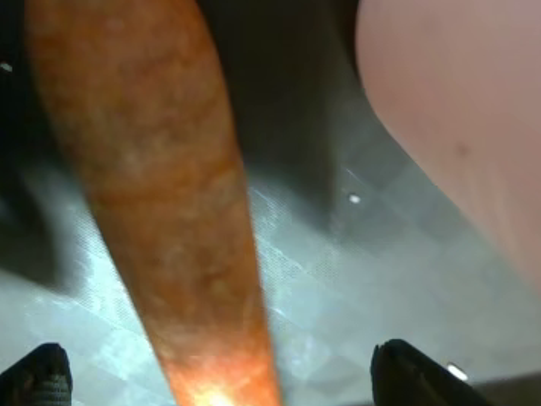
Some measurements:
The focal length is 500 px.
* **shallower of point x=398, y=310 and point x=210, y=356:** Point x=210, y=356
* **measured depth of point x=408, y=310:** 13.2 centimeters
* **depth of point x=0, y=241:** 9.7 centimeters
